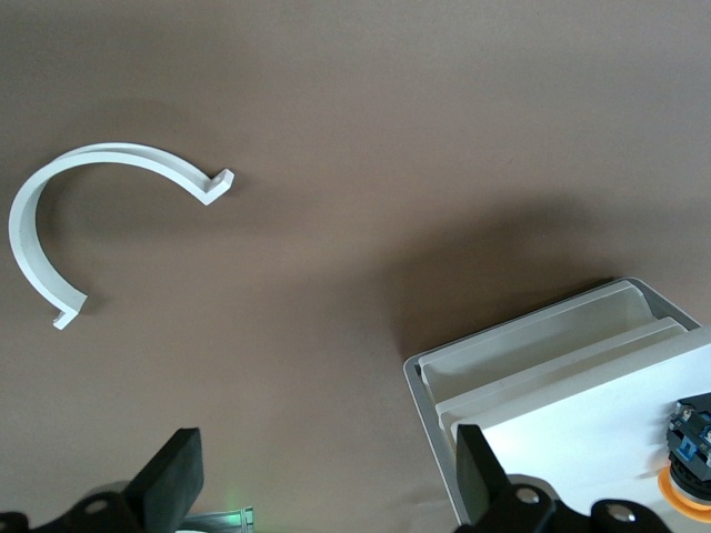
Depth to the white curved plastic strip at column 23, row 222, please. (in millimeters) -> 315 mm
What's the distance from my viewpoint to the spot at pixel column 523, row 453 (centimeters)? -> 36.6 cm
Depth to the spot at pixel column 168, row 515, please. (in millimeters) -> 123 mm
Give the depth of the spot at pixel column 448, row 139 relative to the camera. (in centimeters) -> 36.0 cm
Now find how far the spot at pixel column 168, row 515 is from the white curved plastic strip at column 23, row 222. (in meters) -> 0.293 m
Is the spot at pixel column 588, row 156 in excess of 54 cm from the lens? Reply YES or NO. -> NO
